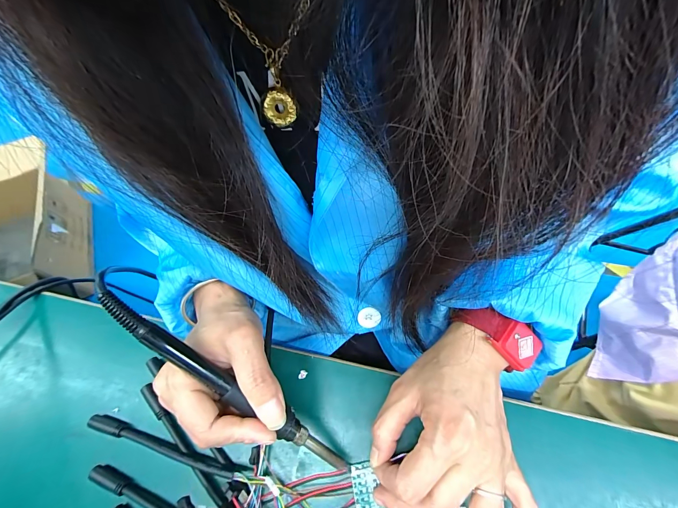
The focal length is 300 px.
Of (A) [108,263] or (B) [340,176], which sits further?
(A) [108,263]

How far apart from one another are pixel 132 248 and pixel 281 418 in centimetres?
163.9

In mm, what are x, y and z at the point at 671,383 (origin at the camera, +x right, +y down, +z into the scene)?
(555, 217, 500)

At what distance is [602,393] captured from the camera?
0.611 m

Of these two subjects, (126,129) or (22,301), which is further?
(22,301)

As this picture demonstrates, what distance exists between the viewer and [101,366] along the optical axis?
0.962 ft

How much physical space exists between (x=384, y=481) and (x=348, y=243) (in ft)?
0.534

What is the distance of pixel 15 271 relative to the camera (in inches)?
51.52

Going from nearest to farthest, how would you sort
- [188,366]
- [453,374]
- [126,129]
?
[126,129] < [188,366] < [453,374]

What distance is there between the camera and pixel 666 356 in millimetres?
496

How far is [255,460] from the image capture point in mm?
235

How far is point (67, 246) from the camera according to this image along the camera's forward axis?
1.173 m

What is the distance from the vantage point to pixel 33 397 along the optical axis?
0.954 ft

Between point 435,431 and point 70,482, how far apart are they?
0.304 meters

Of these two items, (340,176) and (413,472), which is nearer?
(340,176)

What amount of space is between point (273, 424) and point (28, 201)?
8.779 ft

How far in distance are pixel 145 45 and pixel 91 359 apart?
0.313 meters

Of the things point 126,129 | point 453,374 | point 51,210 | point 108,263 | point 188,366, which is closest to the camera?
point 126,129

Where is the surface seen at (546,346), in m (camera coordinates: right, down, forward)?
(0.154, 0.069, 0.222)

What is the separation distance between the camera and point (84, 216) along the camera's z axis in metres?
1.336

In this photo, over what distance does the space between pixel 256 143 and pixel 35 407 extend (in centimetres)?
34.7

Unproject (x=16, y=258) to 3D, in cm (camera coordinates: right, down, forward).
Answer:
(-147.8, 2.1, 137.1)

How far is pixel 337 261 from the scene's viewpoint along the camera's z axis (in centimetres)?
19.1
